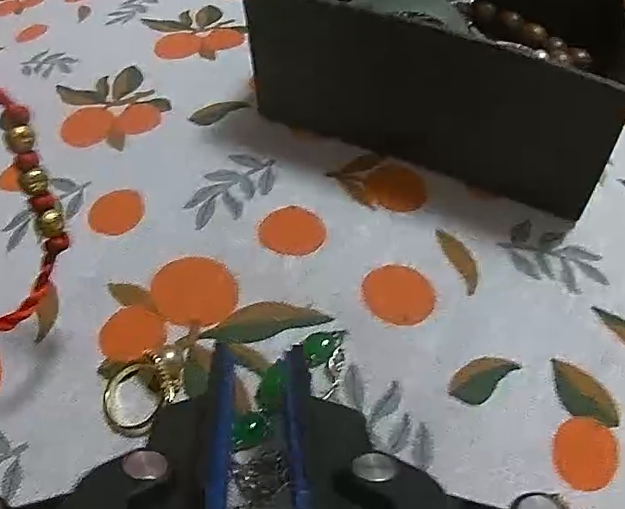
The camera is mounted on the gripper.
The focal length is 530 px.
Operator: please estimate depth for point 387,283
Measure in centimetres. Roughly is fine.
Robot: I'd estimate 16 cm.
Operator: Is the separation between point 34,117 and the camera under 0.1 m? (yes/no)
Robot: no
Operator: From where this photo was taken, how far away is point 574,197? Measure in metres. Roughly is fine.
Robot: I'd say 0.16 m.
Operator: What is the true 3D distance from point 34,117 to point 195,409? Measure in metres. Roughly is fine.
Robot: 0.18 m or so.
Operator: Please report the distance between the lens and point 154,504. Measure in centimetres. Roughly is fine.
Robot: Estimated at 7 cm.
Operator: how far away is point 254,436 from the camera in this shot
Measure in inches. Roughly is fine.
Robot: Maybe 5 in.
